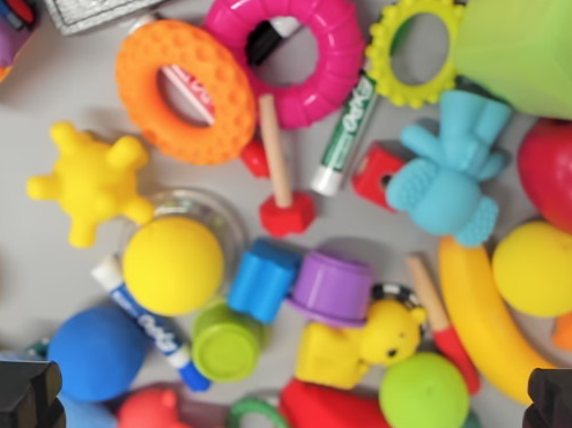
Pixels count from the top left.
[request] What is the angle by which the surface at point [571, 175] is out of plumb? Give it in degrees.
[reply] 52
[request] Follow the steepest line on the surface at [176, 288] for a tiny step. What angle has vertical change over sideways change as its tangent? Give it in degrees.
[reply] 14
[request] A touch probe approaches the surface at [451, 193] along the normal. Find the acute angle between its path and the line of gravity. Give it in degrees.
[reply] 14
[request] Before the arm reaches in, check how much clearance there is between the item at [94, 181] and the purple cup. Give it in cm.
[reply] 10
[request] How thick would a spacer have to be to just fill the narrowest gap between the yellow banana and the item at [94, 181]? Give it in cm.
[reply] 19
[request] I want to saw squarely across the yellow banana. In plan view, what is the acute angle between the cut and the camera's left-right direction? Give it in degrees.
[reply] 36
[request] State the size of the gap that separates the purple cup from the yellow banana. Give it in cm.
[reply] 5
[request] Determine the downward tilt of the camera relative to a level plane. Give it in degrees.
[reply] 72
